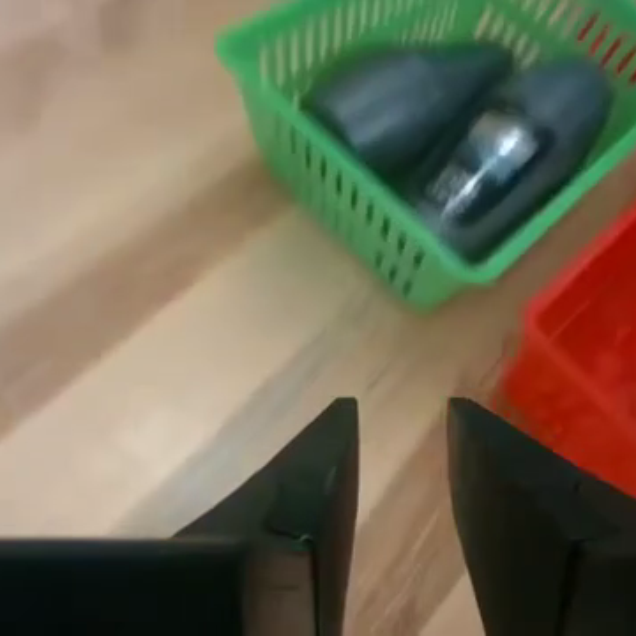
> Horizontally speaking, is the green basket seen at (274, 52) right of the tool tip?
no
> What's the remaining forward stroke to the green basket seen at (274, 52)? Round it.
Estimated 11cm.
